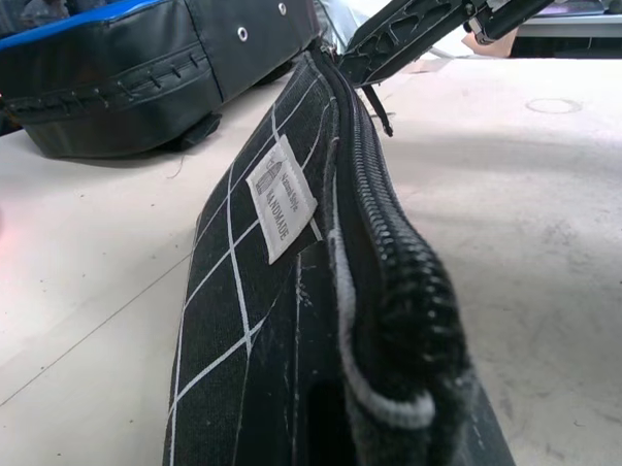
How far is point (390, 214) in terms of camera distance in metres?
0.074

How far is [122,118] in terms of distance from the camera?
0.327 metres

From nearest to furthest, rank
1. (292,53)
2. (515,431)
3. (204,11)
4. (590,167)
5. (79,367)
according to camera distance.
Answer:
1. (515,431)
2. (79,367)
3. (590,167)
4. (204,11)
5. (292,53)

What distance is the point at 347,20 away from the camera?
2.748ft

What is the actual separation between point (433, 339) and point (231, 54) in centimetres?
38.7

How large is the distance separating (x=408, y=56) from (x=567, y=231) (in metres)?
0.122

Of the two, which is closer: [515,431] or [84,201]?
[515,431]

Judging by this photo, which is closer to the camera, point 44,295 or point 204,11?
point 44,295

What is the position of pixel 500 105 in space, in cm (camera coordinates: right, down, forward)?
(17.8, -12.0, 38.2)

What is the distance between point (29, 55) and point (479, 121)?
14.85 inches

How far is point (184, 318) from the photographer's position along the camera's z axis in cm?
17.0

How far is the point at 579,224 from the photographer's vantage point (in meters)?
0.216

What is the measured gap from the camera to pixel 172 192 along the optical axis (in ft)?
1.018

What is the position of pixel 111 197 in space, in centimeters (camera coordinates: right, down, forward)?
(-15.6, -2.8, 31.4)

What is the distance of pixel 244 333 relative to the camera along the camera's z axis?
0.409ft

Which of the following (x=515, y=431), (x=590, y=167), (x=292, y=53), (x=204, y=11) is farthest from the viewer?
(x=292, y=53)

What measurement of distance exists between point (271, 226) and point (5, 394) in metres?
0.129

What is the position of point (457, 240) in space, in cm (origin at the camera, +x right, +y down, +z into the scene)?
(7.7, 0.4, 21.5)

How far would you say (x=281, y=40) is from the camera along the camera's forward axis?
457 mm

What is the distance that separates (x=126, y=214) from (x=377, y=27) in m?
0.206

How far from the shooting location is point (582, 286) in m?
0.178

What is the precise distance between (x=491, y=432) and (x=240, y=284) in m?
0.093

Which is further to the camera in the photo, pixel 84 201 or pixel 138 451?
pixel 84 201
